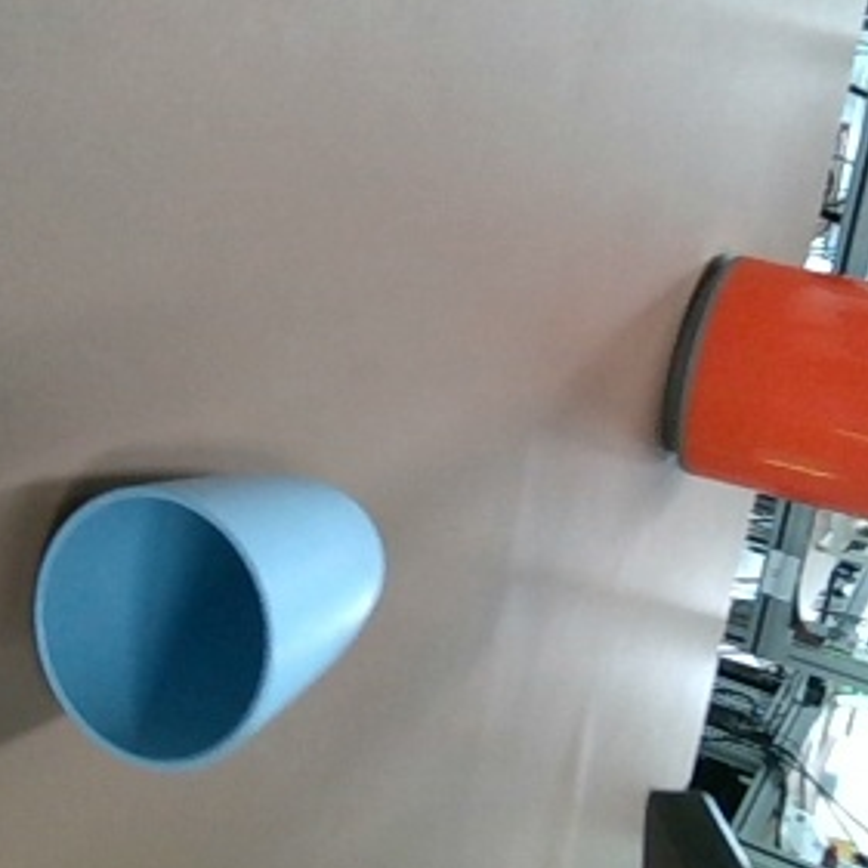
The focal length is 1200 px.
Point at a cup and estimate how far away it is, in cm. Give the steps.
Location: (202, 616)
Edge pixels: (32, 622), (366, 622)
Size in the image = 366 - 32 = 334 px
Physical size ≈ 10.1 cm
Distance = focal length × physical size / size in the image = 1200 × 10.1 / 334 = 36.3 cm
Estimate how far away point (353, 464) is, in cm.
48.9
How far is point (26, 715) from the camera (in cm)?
34.6
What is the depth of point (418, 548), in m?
0.57
